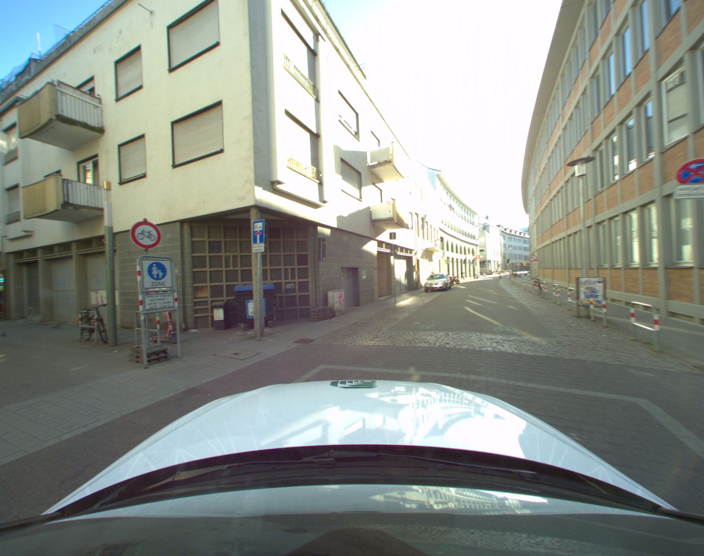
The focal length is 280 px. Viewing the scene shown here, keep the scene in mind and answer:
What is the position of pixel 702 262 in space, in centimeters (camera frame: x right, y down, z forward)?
(846, -38, 689)

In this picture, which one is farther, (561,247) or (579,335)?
(561,247)

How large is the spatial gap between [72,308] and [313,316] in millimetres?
12378

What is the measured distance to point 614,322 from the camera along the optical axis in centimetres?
788

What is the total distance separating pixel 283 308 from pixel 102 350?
5082 millimetres

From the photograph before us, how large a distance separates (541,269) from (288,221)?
2902cm

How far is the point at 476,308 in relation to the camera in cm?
1093

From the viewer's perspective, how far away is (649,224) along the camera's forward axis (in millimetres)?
9091

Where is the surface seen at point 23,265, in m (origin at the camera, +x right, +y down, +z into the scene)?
(-18.56, -0.72, 15.73)

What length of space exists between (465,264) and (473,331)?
2221 inches

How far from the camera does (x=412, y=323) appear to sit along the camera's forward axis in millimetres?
8526

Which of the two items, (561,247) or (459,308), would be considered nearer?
(459,308)

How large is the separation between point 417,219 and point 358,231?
15.7 meters

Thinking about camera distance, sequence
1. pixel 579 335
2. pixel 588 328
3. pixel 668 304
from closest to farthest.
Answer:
pixel 579 335, pixel 588 328, pixel 668 304

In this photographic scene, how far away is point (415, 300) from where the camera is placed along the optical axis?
16.0 meters

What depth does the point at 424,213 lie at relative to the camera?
30.7m

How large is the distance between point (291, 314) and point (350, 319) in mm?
2226

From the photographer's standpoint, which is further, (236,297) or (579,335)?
(236,297)

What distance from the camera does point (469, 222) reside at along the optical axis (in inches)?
2534

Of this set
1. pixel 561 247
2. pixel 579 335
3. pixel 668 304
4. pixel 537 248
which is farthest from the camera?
pixel 537 248

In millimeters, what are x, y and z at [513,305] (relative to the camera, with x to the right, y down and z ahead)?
(6581, 1113, 11613)

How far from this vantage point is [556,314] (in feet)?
30.7

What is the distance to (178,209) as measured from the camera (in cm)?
906
